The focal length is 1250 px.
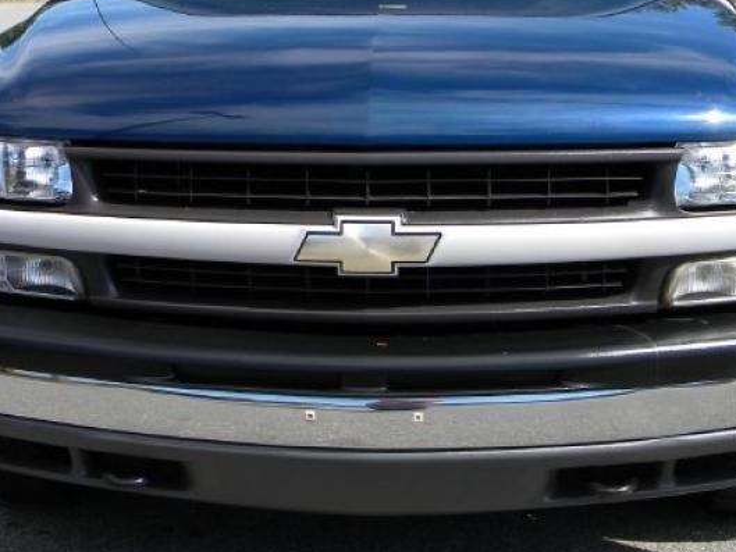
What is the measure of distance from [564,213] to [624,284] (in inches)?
8.3

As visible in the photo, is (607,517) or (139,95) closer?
(139,95)

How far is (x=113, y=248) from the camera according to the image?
2.50 metres

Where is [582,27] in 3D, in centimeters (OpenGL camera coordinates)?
(49, 56, -280)

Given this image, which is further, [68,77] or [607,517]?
[607,517]

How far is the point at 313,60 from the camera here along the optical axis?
2.57m

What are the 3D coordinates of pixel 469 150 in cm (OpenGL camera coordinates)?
(19, 24, -236)

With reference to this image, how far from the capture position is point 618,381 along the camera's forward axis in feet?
7.87

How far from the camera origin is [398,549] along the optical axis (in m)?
3.08

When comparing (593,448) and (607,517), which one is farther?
(607,517)

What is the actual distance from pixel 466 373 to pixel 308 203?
44cm

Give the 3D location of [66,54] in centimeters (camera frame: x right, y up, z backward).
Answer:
(-68, 49, -278)

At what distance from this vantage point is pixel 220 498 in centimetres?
253

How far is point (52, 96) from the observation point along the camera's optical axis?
259 cm

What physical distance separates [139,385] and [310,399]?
1.10 ft

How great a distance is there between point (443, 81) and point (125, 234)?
70 centimetres

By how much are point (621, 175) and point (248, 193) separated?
0.73m

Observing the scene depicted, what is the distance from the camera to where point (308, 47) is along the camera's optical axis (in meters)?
2.64

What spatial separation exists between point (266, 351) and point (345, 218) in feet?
0.97

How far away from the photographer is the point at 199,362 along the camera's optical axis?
2420 millimetres

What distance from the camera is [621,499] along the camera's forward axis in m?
2.52
